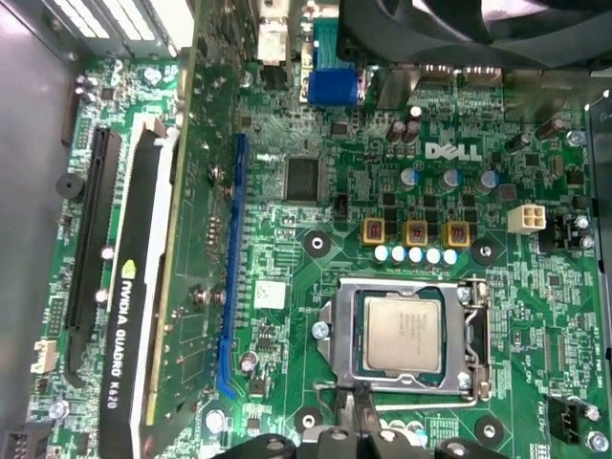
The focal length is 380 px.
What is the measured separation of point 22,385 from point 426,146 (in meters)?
0.20

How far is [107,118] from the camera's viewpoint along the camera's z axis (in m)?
0.17

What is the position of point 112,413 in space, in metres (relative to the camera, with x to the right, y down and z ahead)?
(-0.048, 0.044, 0.092)

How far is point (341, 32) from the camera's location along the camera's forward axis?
11.4cm

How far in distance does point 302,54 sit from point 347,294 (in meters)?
0.11

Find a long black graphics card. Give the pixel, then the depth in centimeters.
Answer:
(135, 316), 9.5 centimeters

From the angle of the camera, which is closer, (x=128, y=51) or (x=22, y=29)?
(x=22, y=29)

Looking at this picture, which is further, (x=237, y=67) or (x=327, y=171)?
(x=327, y=171)

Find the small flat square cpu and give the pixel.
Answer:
(402, 333)

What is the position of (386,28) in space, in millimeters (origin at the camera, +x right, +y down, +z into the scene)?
(25, -63, 114)

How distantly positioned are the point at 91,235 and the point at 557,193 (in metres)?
0.21

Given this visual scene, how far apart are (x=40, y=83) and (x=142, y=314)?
13.0 cm

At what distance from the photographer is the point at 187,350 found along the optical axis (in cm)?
11.2

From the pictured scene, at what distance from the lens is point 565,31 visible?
0.389 feet

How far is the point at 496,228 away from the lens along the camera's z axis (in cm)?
17.1

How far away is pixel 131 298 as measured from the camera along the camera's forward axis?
9.5 centimetres

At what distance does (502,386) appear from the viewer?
0.16 m

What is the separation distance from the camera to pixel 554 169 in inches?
6.92
